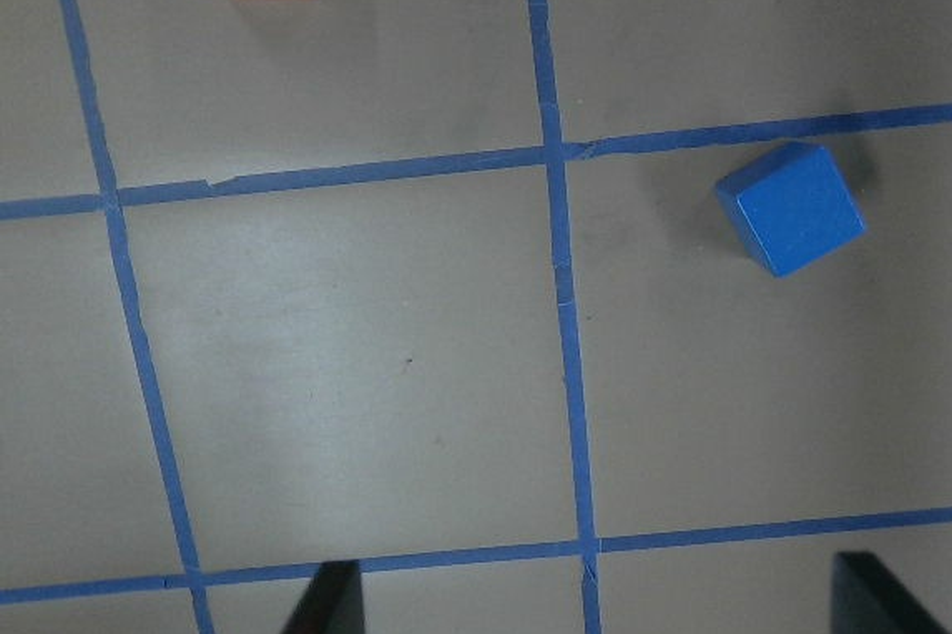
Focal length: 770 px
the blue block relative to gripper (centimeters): right 11.1, up 7.4, forward 22.3
